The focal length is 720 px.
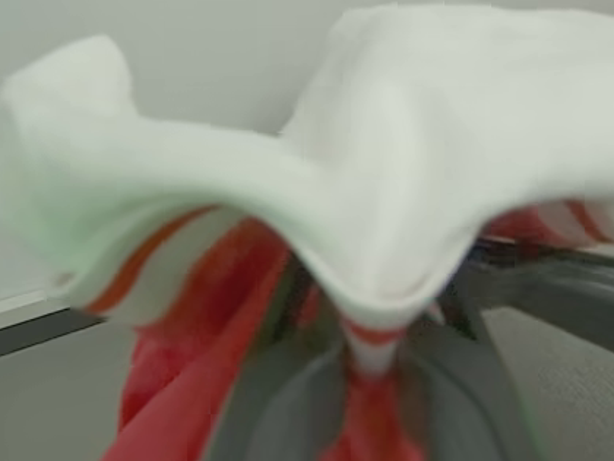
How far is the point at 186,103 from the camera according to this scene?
69.4cm

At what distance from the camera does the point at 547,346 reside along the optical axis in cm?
48.0

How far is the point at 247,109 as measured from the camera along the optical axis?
742 mm

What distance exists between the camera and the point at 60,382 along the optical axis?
2.514 feet

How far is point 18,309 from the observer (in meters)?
0.73

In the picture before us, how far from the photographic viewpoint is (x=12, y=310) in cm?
72.9

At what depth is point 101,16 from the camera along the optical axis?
593mm

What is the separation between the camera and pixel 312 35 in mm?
732
